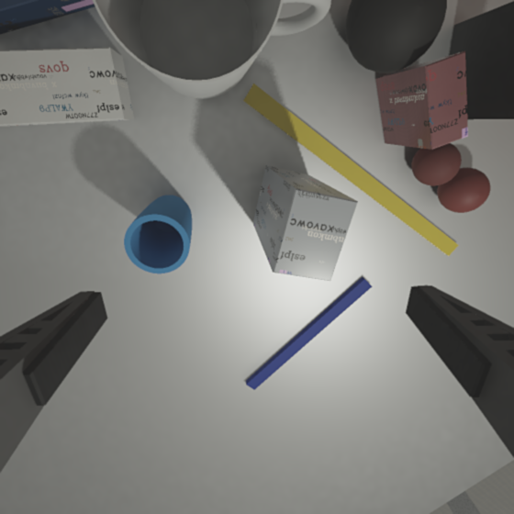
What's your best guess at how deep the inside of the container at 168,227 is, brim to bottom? Roughly 7 cm.
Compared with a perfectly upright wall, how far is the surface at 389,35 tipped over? Roughly 52 deg.
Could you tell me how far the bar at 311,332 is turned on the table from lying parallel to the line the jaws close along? Roughly 45 deg.
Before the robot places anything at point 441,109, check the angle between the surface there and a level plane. Roughly 0 deg.
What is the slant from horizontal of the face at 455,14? Roughly 0 deg.
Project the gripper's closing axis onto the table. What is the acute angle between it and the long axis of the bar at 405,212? Roughly 35 deg.
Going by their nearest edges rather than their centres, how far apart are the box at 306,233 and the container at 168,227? Roughly 6 cm.
